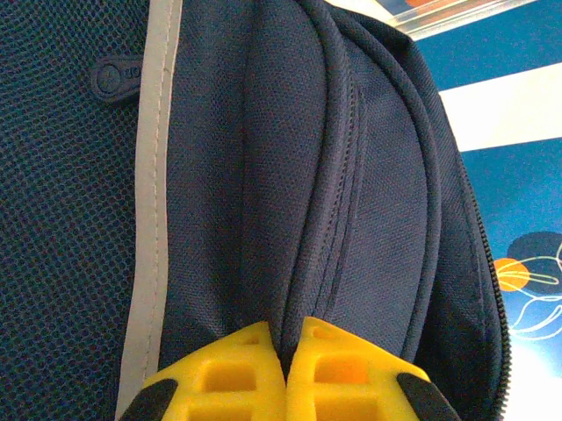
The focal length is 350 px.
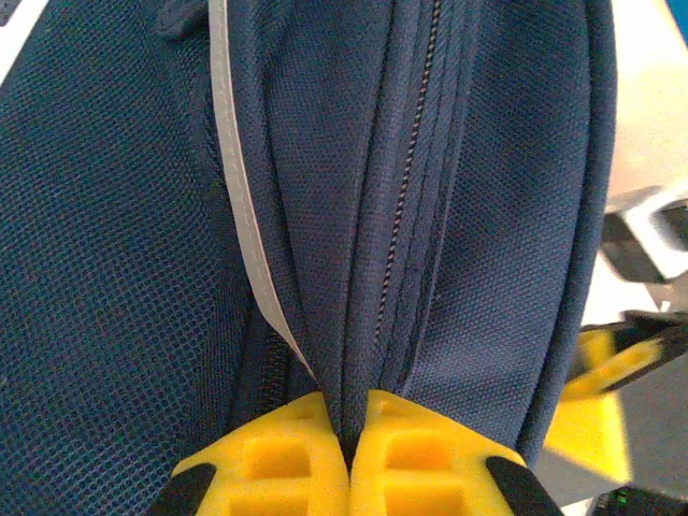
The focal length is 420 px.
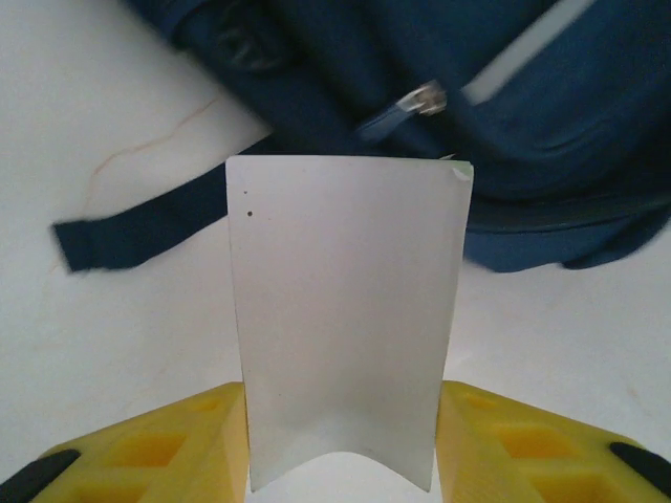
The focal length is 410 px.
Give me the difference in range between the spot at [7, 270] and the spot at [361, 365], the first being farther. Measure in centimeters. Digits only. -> 10
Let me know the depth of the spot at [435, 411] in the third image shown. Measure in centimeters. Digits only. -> 9
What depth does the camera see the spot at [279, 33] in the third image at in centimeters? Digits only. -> 17
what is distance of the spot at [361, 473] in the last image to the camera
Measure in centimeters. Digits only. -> 24
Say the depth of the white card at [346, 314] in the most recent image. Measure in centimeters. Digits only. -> 8
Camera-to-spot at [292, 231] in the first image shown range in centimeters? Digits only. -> 8
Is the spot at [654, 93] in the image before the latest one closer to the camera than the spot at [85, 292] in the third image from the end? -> Nope
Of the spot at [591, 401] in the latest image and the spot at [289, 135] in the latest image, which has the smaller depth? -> spot at [289, 135] in the latest image
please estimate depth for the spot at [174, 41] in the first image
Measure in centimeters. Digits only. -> 9
